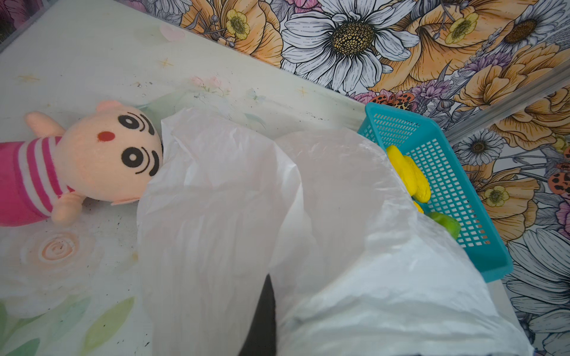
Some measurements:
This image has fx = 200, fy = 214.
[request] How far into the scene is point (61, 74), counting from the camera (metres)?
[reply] 0.327
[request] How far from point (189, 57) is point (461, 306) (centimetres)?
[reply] 54.8
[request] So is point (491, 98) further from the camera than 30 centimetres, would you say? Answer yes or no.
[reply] yes
